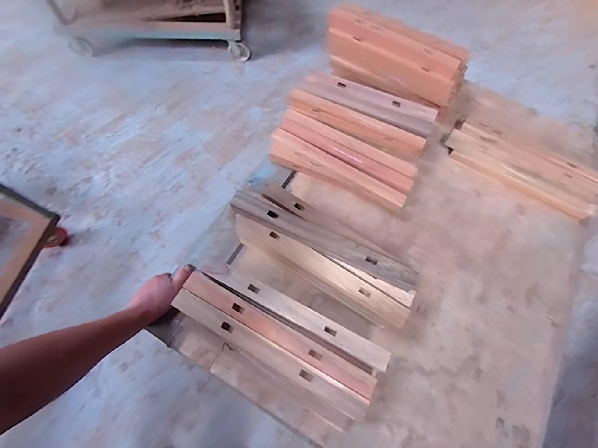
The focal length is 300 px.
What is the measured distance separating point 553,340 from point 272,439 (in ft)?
3.131

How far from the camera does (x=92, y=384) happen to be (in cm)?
109.8

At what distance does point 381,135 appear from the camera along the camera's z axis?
0.681 m

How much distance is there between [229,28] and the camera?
1.660m

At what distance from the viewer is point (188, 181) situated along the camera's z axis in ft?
4.843

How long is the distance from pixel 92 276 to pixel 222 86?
1.190 m

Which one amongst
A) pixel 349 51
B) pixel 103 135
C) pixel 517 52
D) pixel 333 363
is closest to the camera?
pixel 333 363

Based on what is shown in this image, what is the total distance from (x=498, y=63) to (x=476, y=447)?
2.181m

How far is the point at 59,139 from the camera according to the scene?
1455 millimetres

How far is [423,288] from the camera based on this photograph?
2.032 feet

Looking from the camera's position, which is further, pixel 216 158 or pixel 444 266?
pixel 216 158

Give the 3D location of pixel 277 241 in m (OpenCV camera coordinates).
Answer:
(-0.038, 0.031, 0.531)

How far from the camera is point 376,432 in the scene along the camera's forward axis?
1.688ft

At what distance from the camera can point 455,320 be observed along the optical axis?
596 millimetres

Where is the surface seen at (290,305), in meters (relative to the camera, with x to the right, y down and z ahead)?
(-0.014, 0.130, 0.481)

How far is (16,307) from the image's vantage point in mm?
1150

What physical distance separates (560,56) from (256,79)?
1.973m

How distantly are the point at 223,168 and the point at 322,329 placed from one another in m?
1.227

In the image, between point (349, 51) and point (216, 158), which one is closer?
point (349, 51)

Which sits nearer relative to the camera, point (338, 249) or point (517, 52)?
point (338, 249)

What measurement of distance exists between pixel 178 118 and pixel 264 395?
4.884 feet

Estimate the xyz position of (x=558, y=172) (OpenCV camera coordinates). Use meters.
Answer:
(0.589, -0.117, 0.684)

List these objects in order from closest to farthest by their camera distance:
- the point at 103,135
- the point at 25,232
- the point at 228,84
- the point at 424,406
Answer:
the point at 424,406 < the point at 25,232 < the point at 103,135 < the point at 228,84
